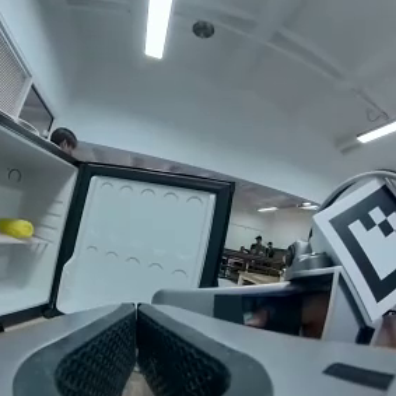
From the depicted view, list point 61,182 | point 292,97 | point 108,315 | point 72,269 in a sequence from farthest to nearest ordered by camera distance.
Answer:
point 292,97
point 61,182
point 72,269
point 108,315

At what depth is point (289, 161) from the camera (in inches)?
127.37

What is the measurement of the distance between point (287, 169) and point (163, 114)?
199.7cm

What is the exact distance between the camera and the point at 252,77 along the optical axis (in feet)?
8.568

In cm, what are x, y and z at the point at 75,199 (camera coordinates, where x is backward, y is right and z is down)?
(-51.1, -32.9, 0.4)

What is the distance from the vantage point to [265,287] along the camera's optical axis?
125mm

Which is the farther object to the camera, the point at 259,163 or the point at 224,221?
the point at 259,163

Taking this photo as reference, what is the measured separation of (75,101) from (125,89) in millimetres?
765

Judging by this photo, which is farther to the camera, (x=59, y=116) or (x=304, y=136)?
(x=304, y=136)

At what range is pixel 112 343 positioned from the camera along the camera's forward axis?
77 mm

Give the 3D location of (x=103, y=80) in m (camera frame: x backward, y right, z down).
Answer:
(-2.587, -1.278, -1.730)

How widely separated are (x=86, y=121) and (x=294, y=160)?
311.6 centimetres

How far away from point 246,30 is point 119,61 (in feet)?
5.452

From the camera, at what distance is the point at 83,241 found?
50.0 centimetres

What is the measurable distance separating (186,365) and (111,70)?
11.186ft

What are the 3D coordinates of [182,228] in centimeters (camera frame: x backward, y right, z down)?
(-50.9, -3.5, 7.4)

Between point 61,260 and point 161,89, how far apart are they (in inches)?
111.88

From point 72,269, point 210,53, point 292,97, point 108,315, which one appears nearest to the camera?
point 108,315

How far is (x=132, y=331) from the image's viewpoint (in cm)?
9.3

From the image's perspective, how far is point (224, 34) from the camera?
6.575 feet

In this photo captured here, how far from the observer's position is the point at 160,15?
1476 millimetres

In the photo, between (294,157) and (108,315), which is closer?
(108,315)

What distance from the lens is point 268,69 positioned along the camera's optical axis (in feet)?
8.014
